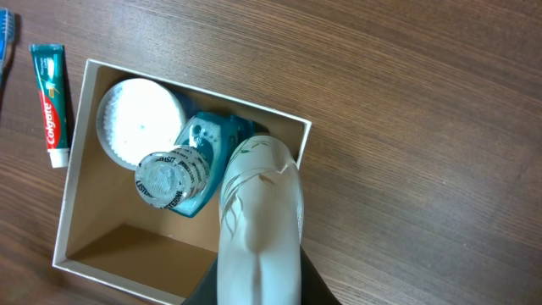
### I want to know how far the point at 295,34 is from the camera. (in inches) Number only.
11.8

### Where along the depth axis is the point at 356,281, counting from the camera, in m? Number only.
0.324

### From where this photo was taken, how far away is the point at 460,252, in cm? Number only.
30.9

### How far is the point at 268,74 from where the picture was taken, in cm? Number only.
30.6

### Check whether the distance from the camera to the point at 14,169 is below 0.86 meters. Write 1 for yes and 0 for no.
1

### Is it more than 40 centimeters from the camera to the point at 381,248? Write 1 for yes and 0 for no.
0

